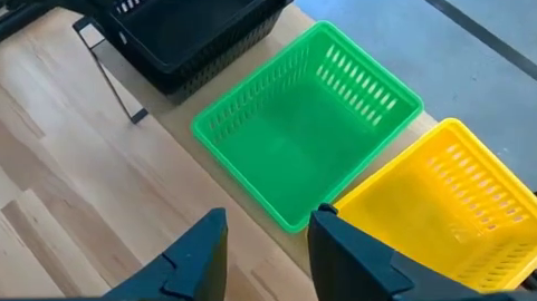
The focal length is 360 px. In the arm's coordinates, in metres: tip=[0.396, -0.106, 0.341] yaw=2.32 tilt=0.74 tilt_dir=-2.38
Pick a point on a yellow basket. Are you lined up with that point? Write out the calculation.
Yellow basket: pixel (452, 204)
Going straight down, the gripper lands at: (245, 283)
Offset right in the picture: about 0.178 m
Offset up in the picture: about 0.059 m
Picture right, in the arm's axes = (cos(yaw), sin(yaw)) = (cos(2.32), sin(2.32)) = (-0.681, 0.732)
Picture up, in the arm's axes = (-sin(yaw), cos(yaw)) = (-0.732, -0.681)
Move = offset right * picture right + offset up * picture up = 0.178 * (-0.681, 0.732) + 0.059 * (-0.732, -0.681) = (-0.164, 0.090) m
Target = tip + move = (0.396, -0.106) + (-0.164, 0.090) = (0.232, -0.016) m
Distance to move = sqrt((-0.164)^2 + 0.090^2) = 0.187 m
Lined up (within 0.02 m)? 0.187 >= 0.02, so no
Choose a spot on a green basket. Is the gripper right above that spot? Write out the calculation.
Green basket: pixel (307, 137)
Going straight down, the gripper lands at: (245, 283)
Offset right in the picture: about 0.054 m
Offset up in the picture: about 0.121 m
Picture right, in the arm's axes = (cos(yaw), sin(yaw)) = (cos(2.32), sin(2.32)) = (-0.681, 0.732)
Picture up, in the arm's axes = (-sin(yaw), cos(yaw)) = (-0.732, -0.681)
Move = offset right * picture right + offset up * picture up = 0.054 * (-0.681, 0.732) + 0.121 * (-0.732, -0.681) = (-0.125, -0.043) m
Target = tip + move = (0.396, -0.106) + (-0.125, -0.043) = (0.271, -0.149) m
Distance to move = sqrt((-0.125)^2 + (-0.043)^2) = 0.132 m
Lined up (within 0.02 m)? 0.132 >= 0.02, so no
